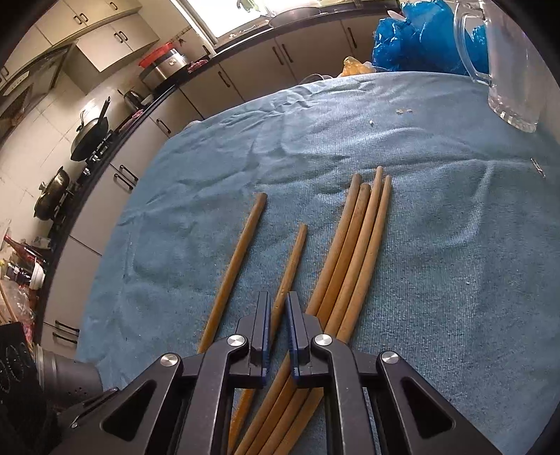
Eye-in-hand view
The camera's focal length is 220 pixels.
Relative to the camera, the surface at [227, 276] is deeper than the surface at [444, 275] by 0.05 m.
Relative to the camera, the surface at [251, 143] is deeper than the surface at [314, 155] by 0.06 m.
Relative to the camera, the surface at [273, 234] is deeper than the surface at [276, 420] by 0.07 m.
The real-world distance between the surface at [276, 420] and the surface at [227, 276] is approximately 0.10 m.
